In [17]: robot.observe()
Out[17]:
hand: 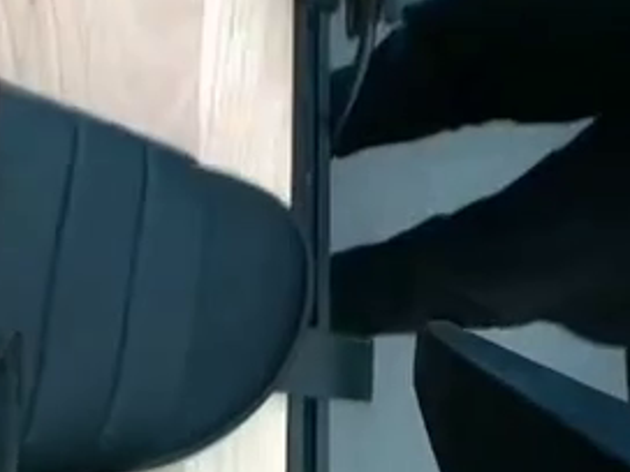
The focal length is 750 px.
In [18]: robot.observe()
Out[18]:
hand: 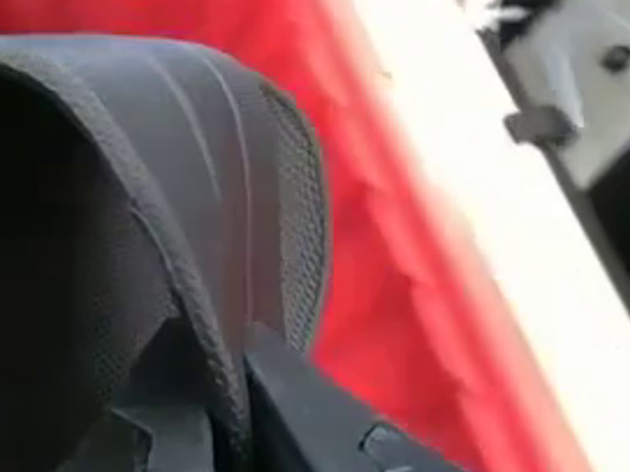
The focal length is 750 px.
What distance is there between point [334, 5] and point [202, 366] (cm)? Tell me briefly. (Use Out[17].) Roughly 16.3cm.
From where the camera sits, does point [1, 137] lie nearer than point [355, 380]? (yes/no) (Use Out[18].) yes
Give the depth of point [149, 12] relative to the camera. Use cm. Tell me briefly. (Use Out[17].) Roughly 26.4cm from the viewpoint.
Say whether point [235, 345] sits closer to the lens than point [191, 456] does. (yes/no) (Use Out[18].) no
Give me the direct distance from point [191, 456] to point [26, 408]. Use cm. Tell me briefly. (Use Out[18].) Close to 7.3cm.
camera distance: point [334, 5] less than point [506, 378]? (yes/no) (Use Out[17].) no
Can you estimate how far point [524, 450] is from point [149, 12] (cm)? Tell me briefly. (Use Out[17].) Approximately 22.0cm.
